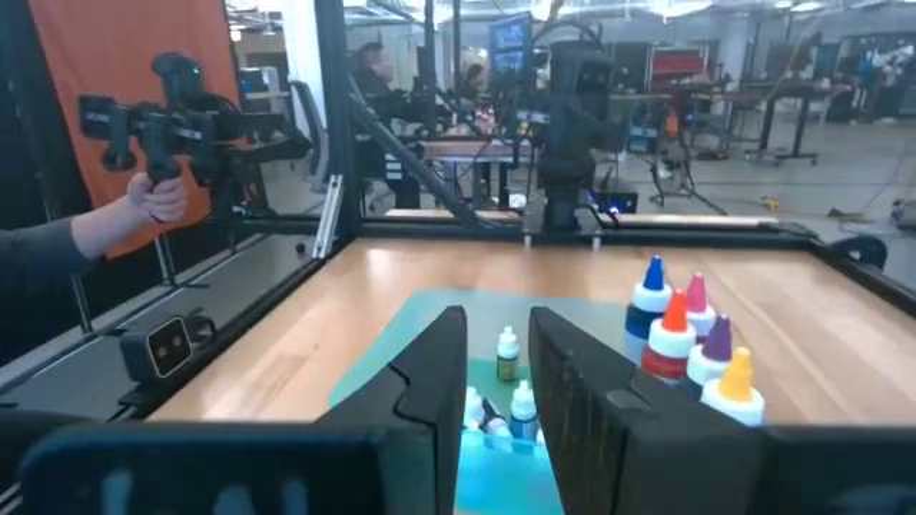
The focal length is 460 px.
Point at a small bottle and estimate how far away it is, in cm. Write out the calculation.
Pixel: (507, 351)
Edge pixels: (508, 326), (508, 381)
Size in pixels = 381 - 326 = 55 px
Actual size ≈ 4.7 cm
Depth = focal length × actual size / size in pixels = 460 × 4.7 / 55 = 39.3 cm
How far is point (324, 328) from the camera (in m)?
0.505
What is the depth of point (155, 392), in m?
0.386
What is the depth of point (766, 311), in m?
0.528
